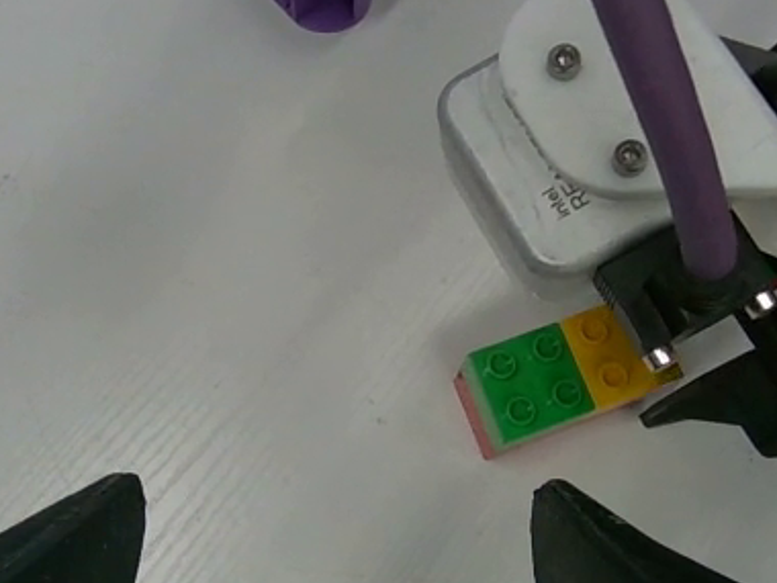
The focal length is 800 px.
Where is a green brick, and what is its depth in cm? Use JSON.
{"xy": [528, 391], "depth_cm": 25.1}
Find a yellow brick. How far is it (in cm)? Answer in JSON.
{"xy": [616, 373], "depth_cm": 25.1}
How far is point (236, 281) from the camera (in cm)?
29.8
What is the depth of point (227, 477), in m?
0.283
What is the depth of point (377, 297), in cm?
29.7
